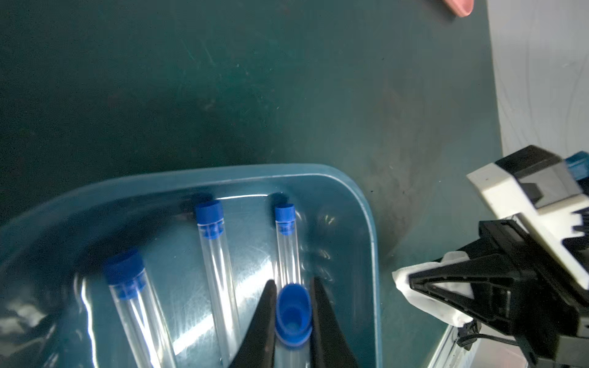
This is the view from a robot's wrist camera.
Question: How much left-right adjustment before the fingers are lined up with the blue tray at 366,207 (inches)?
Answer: 1.8 inches to the right, more or less.

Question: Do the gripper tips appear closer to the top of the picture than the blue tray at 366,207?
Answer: No.

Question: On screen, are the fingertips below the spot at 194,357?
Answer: No.

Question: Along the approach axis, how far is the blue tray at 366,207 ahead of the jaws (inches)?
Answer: That'd be 1.6 inches.

